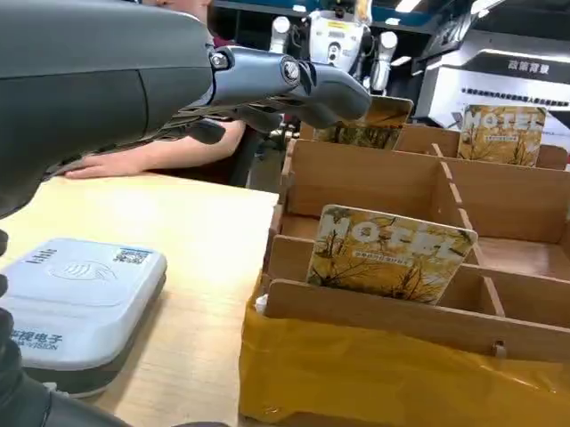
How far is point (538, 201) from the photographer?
0.238m

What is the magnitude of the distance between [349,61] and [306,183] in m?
1.697

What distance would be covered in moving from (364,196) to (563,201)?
0.120 metres

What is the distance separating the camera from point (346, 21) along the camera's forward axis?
1.738 m

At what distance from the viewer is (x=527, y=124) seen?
24.9 centimetres

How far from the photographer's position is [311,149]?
0.236 meters

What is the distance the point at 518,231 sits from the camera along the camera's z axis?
0.802 ft

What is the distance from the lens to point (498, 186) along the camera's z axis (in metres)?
0.238

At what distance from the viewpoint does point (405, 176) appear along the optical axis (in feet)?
0.780

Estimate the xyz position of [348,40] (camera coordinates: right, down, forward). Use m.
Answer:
(0.288, -0.789, 1.748)

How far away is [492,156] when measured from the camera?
25.2cm

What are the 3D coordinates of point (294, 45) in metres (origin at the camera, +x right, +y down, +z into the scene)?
(0.044, -0.822, 1.870)

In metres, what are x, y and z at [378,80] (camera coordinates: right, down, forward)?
(0.434, -0.618, 1.787)

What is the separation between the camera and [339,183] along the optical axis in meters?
0.242
